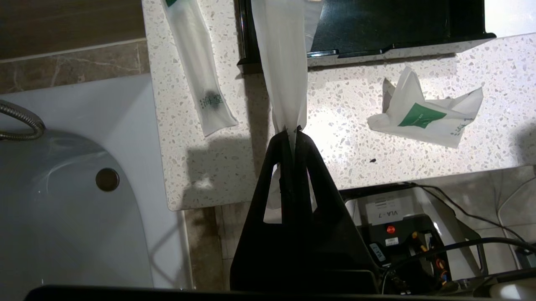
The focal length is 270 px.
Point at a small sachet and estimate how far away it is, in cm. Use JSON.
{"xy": [423, 115], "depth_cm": 23.1}
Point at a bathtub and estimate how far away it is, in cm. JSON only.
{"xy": [63, 209], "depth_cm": 93.1}
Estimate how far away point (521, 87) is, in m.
0.262
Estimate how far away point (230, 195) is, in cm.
27.6
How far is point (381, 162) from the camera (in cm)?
27.0
